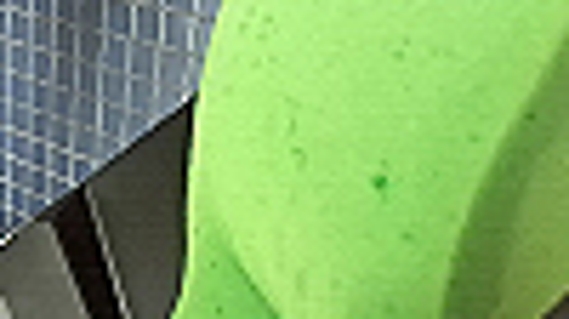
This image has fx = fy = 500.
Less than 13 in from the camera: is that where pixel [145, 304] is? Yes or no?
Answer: no
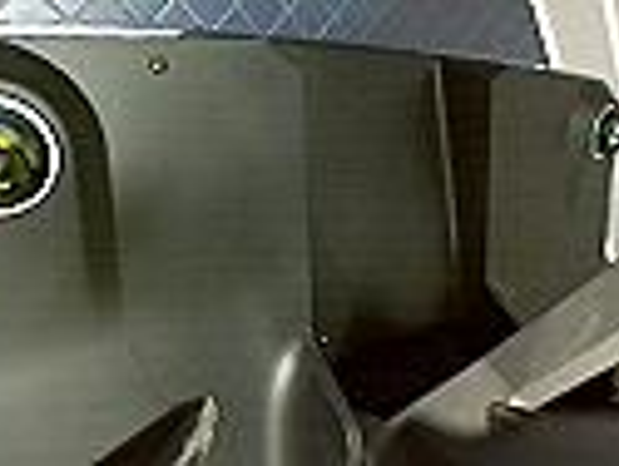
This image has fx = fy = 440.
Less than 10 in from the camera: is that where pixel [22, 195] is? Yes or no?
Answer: yes
